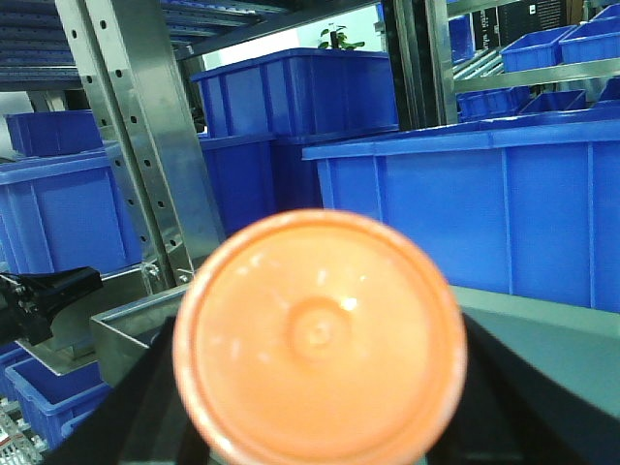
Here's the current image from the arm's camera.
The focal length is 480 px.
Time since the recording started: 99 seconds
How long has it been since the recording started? 99 seconds
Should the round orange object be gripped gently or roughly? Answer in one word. Gently
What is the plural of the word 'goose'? Geese
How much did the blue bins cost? The photo can't tell that.
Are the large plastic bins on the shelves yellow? No, the large plastic bins are blue.
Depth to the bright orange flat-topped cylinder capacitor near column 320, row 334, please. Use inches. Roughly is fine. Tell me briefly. 3 inches.
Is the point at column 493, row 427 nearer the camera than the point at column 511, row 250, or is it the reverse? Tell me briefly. The point at column 493, row 427 is closer to the camera.
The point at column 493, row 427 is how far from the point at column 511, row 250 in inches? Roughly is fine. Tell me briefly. It comes to 16 inches.
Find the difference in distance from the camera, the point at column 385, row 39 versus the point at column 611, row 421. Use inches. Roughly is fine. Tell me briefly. The gap is 33 inches.
